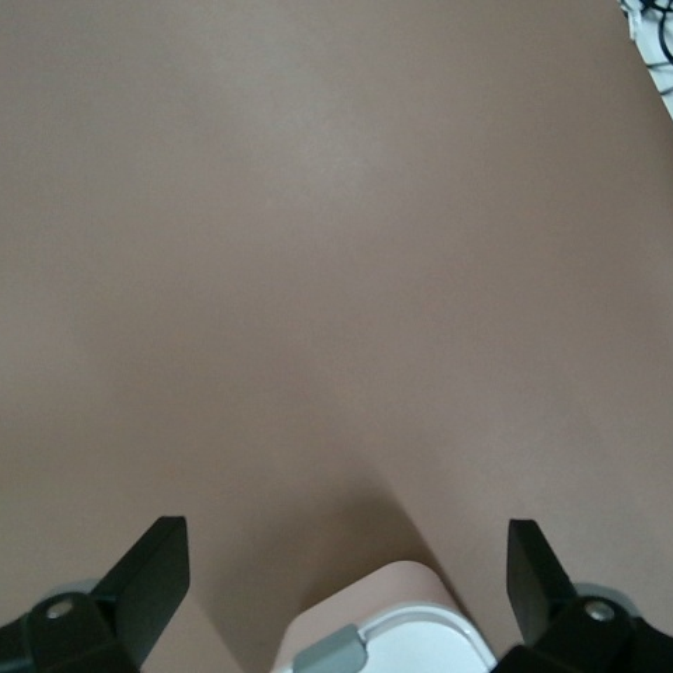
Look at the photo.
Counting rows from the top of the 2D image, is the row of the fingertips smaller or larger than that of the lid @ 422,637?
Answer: smaller
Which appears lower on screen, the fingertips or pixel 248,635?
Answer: pixel 248,635
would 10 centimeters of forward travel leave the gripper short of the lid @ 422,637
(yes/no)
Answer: yes
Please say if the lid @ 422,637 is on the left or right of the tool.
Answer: right
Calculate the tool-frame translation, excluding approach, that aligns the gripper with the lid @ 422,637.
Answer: right by 4.5 centimeters, down by 21.4 centimeters
